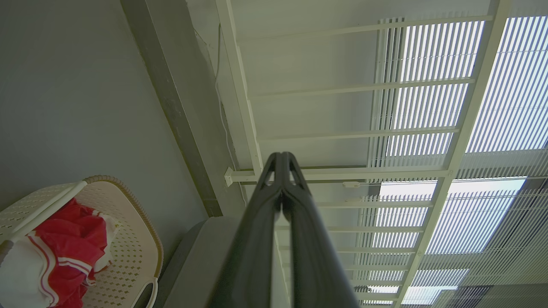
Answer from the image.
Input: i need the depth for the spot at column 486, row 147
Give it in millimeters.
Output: 970mm
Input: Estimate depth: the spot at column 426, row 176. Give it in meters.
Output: 0.874m
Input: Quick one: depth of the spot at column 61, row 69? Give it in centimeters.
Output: 39.1cm
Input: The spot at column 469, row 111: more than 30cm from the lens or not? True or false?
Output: true
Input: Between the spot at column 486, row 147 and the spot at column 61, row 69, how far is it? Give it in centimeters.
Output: 159.0cm
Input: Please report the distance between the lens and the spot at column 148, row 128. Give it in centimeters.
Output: 62.3cm
